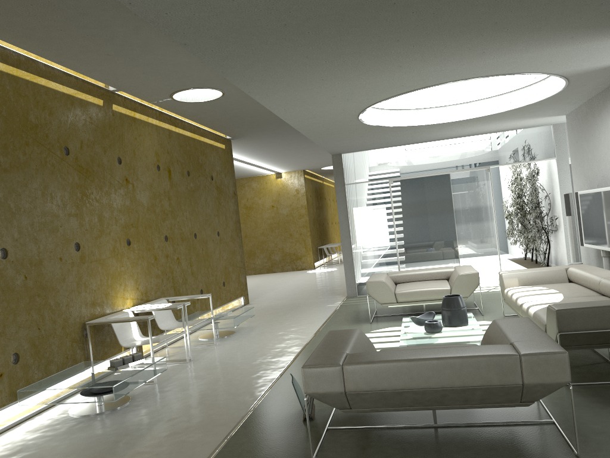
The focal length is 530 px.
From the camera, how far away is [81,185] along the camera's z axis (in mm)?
5670

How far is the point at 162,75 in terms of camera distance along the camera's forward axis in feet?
19.9

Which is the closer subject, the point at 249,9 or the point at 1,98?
the point at 249,9

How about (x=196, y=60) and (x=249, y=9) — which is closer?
(x=249, y=9)

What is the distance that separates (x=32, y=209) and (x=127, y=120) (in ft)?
7.32

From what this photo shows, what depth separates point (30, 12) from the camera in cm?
415

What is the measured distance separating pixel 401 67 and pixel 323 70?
0.73 m

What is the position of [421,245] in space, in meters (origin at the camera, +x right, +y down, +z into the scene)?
(2.12, 0.31, 9.64)

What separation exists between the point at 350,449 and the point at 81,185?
13.2ft

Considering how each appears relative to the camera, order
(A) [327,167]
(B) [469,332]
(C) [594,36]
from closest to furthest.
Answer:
1. (C) [594,36]
2. (B) [469,332]
3. (A) [327,167]

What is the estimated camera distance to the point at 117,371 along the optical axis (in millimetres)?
4685

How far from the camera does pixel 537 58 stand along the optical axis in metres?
4.89

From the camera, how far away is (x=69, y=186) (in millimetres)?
5461

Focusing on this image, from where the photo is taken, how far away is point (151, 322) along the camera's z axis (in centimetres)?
679

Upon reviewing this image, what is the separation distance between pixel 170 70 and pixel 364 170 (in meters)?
4.79

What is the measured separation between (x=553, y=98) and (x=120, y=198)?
5.65 meters

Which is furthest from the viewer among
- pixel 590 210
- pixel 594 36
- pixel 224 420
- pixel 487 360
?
pixel 590 210

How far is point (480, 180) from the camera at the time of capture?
30.8 ft

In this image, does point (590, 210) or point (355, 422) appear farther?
point (590, 210)

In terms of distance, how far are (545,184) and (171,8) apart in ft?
29.2

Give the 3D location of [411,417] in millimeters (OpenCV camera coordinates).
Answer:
(735, 1303, 3650)

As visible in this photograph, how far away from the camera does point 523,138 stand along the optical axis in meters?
9.27

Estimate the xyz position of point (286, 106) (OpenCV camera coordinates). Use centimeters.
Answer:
(-19, -131, 567)
